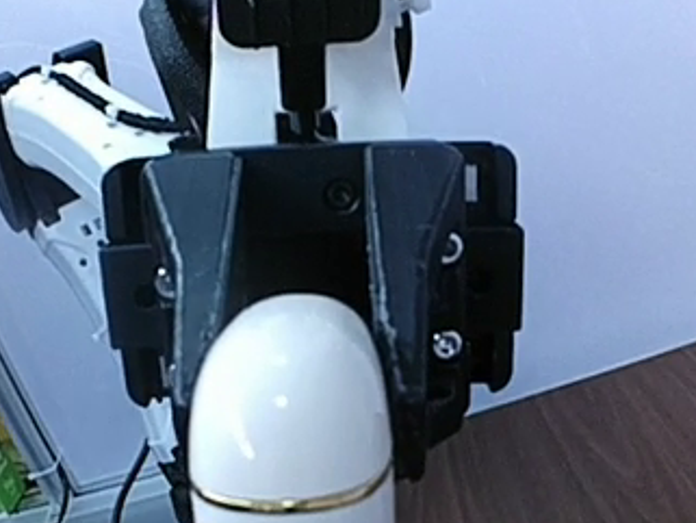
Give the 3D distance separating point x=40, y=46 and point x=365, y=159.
approx. 57.7 cm
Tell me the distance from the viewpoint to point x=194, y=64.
approx. 23.4 cm
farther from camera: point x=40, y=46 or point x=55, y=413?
point x=55, y=413
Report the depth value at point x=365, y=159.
approx. 15.2 cm
